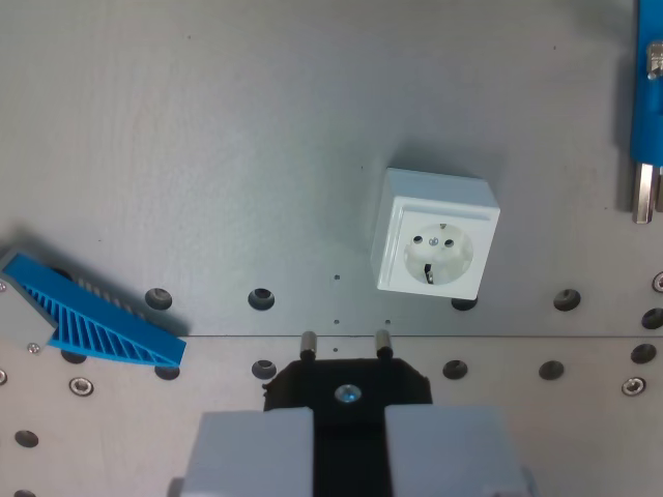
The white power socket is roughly 3 inches across.
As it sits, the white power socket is 2 inches tall.
